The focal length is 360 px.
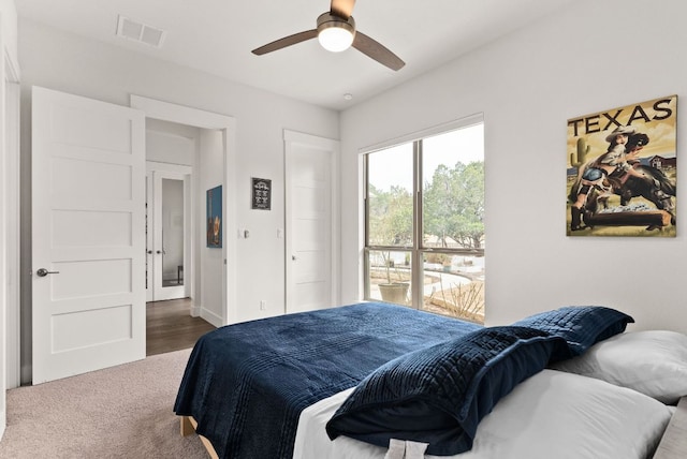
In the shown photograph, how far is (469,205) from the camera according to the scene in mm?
3537

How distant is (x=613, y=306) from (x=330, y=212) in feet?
10.5

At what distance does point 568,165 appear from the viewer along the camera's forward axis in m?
2.67

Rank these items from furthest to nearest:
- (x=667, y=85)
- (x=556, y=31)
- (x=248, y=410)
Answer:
(x=556, y=31) > (x=667, y=85) > (x=248, y=410)

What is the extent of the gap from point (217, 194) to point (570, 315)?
4145 millimetres

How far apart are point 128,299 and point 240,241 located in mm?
1211

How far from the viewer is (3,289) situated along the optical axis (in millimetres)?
2049

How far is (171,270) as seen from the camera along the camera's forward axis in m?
6.36

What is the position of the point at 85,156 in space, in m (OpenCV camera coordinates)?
(-2.13, -0.61, 3.00)

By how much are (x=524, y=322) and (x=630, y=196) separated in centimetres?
154

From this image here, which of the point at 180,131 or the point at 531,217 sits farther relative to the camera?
the point at 180,131

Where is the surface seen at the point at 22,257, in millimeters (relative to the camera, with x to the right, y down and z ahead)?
(-2498, 221, 2826)

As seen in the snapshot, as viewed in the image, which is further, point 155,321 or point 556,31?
point 155,321

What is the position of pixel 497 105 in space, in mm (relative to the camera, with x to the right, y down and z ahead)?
(1327, -1068, 3133)

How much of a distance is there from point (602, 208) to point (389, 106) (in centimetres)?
246

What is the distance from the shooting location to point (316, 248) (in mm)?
4734

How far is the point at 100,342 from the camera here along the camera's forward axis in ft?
10.1

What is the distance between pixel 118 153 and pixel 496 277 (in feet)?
11.3

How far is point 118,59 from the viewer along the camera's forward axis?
10.7ft

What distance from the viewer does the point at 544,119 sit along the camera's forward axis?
9.23ft

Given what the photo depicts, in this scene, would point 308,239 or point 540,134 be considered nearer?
point 540,134

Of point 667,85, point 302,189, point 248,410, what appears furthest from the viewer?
point 302,189

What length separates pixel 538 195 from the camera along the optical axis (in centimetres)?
286
